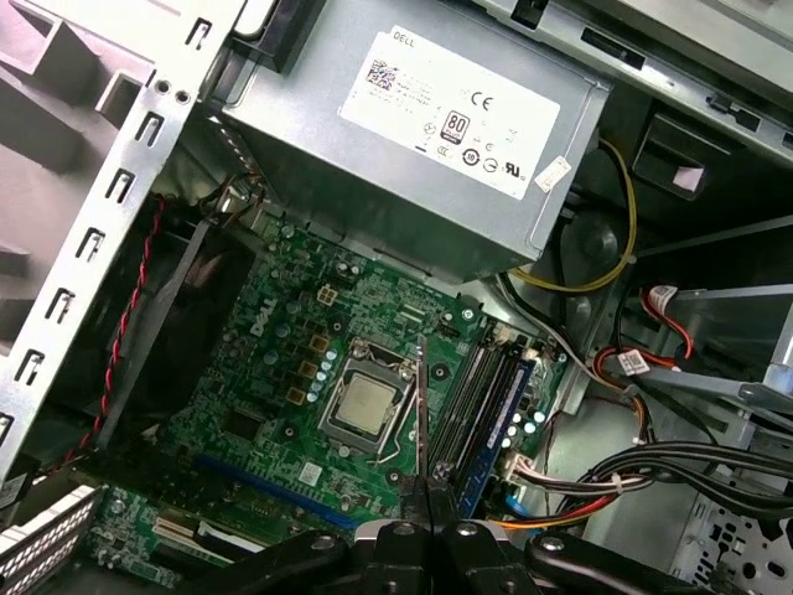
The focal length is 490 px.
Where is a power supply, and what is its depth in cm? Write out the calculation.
Position in the image: (409, 138)
Edge pixels: (290, 71), (565, 191)
Apparent span = sqrt((565 - 290)^2 + (191 - 71)^2) = 300 px
Actual span ≈ 11.6 cm
Distance = focal length * actual span / apparent span = 490 * 11.6 / 300 = 18.9 cm
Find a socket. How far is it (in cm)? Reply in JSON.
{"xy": [362, 410], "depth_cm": 31.9}
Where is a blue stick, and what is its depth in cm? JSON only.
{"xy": [504, 423], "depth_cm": 30.6}
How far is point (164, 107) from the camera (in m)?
0.166
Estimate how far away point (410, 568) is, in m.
0.094
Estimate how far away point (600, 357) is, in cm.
31.4
